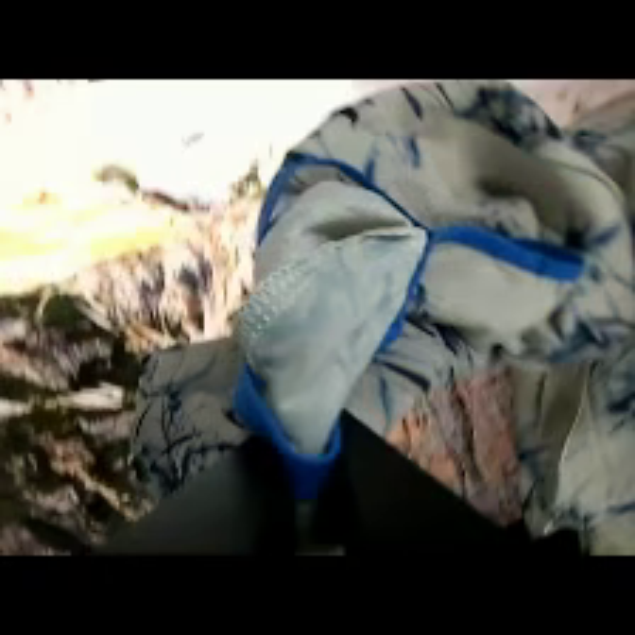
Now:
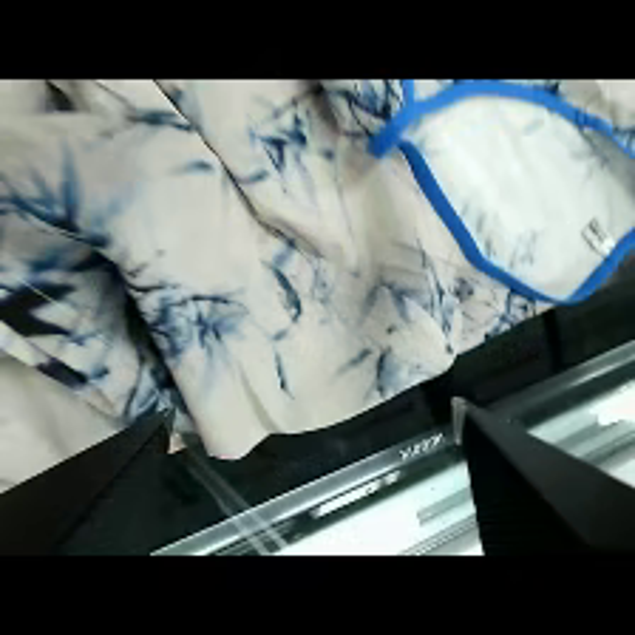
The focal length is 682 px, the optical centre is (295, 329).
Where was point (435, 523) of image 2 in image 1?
out of view
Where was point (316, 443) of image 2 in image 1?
out of view
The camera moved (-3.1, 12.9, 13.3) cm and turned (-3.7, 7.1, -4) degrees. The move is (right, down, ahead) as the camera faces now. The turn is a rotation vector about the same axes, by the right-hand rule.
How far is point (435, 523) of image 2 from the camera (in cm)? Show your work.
Match in image 1: out of view, so can't triangulate
Depth by eye ≈ 35.9 cm
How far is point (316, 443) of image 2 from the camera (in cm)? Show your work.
Match in image 1: out of view, so can't triangulate
Depth by eye ≈ 32.6 cm
